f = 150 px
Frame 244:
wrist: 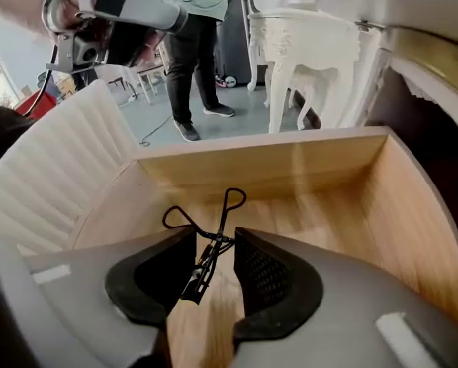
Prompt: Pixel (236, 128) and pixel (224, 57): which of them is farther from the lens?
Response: Pixel (224, 57), it's more distant.

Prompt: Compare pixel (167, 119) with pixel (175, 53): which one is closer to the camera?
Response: Pixel (175, 53) is closer.

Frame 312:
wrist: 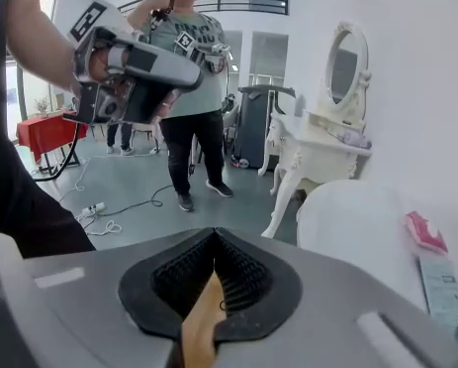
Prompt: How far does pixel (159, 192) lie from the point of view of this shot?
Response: Somewhere near 139.4 centimeters.

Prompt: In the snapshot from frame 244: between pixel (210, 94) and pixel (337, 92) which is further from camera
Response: Pixel (210, 94).

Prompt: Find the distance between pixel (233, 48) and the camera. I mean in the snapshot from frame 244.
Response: Depth: 117.6 centimeters.

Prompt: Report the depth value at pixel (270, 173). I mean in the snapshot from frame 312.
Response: It's about 196.4 centimeters away.

